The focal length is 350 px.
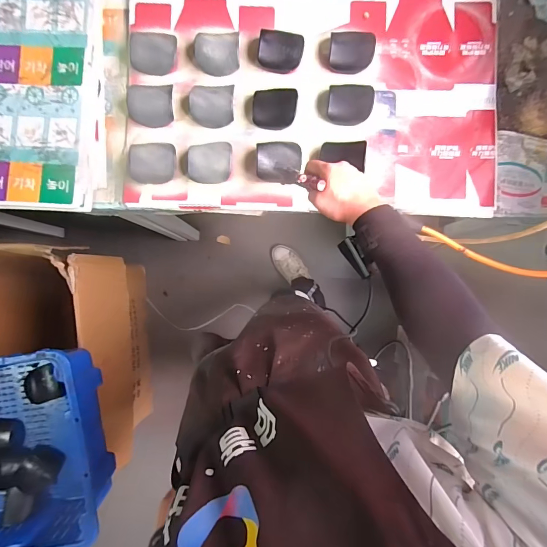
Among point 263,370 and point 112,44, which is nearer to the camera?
point 263,370

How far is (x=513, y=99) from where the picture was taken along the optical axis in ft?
2.512

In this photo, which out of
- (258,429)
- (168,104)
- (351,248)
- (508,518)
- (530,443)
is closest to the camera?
(508,518)

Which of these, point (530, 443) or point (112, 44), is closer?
point (530, 443)

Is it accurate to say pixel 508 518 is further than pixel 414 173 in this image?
No

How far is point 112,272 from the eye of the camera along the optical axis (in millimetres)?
1053

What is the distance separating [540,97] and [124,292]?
45.21 inches

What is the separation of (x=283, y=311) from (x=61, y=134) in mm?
628

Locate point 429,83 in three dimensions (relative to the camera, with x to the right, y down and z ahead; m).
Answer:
(0.343, -0.417, 0.764)

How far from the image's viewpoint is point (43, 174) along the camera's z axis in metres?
0.766

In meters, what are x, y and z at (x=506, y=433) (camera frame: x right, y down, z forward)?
(0.161, 0.111, 0.241)

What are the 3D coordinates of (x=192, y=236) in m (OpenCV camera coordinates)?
(-0.353, -0.163, 1.514)

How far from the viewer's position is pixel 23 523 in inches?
35.07

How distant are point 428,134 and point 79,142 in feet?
2.503

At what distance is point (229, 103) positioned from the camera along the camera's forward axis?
724 mm

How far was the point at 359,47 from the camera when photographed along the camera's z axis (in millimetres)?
730

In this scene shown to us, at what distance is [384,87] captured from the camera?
757 millimetres

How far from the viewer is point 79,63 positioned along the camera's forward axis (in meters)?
0.778

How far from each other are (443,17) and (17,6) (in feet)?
3.160

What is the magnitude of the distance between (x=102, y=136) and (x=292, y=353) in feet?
2.121

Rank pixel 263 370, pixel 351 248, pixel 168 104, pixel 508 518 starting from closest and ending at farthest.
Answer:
pixel 508 518, pixel 263 370, pixel 351 248, pixel 168 104

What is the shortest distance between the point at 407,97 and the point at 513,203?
0.325m

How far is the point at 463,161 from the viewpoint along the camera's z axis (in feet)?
2.474
